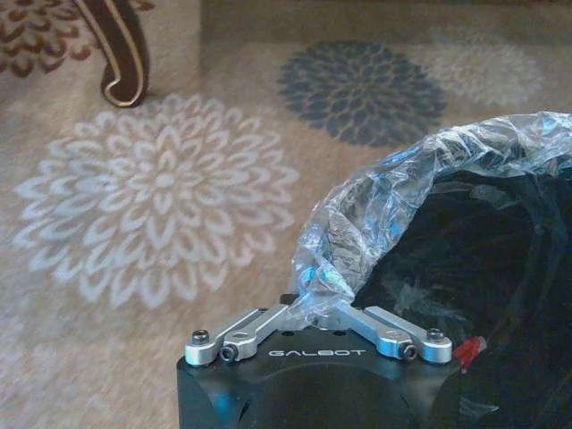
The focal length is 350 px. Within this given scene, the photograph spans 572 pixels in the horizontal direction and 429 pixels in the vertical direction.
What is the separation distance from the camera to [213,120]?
0.690 meters

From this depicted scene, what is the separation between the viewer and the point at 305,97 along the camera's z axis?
29.53 inches

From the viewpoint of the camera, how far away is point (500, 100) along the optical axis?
2.649 feet

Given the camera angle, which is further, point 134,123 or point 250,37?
point 250,37

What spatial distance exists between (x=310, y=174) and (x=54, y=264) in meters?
0.425

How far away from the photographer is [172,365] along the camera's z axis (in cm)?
44.4

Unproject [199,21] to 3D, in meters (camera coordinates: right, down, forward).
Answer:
(-0.220, -0.495, 0.875)

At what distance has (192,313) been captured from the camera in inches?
18.97

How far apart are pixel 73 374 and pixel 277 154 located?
0.456 m

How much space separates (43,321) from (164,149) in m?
0.331

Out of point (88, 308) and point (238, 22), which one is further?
point (238, 22)

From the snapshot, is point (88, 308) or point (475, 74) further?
point (475, 74)

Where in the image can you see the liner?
(420, 171)

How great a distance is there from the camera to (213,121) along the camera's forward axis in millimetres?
688

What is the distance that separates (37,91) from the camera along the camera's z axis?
0.689 m

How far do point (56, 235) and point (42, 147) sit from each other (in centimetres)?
19.5

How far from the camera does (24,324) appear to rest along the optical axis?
45.4 centimetres

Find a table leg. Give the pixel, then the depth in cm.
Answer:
(121, 54), 60.0 cm

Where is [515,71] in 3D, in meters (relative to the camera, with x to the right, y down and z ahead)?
(0.572, -0.372, 0.878)
